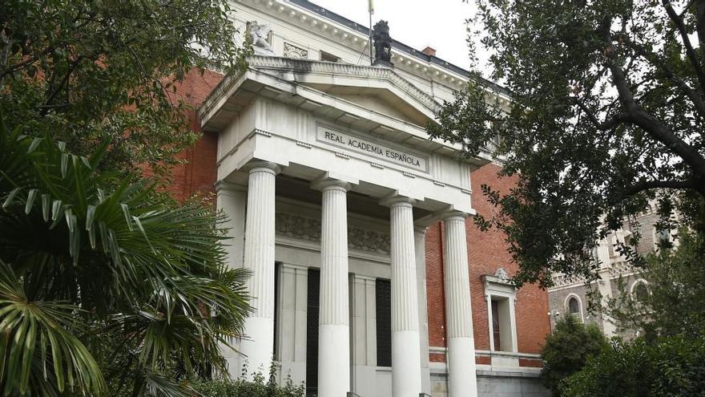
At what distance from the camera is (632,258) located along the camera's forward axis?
1152cm

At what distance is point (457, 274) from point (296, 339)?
5.31m

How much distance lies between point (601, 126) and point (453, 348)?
9.99 metres

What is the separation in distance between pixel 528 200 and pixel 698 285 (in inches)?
645

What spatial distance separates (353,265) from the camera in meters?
21.1

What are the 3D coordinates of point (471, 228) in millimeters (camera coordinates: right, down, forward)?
(4901, 1254, 26156)

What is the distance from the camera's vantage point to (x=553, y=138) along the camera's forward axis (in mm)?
12023

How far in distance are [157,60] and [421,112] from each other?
425 inches

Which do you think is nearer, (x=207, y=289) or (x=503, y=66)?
(x=207, y=289)

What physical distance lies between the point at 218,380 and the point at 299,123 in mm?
7768

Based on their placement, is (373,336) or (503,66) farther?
(373,336)

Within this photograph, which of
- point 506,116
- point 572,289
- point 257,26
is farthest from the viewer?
point 572,289

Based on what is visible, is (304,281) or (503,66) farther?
(304,281)

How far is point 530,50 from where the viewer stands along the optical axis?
1128cm

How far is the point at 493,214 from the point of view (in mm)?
27328

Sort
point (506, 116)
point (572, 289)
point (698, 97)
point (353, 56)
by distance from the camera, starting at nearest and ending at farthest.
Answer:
point (698, 97) < point (506, 116) < point (353, 56) < point (572, 289)

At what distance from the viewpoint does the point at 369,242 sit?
71.6 feet

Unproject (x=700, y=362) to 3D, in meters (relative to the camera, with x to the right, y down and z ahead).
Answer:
(4.83, 2.28, 8.81)

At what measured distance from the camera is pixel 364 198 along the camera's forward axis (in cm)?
2077

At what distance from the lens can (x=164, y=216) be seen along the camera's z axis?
19.4ft

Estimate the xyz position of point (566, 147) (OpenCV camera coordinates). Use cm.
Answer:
(400, -95, 1190)

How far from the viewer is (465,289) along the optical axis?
1962cm

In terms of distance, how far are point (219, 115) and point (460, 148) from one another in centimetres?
750
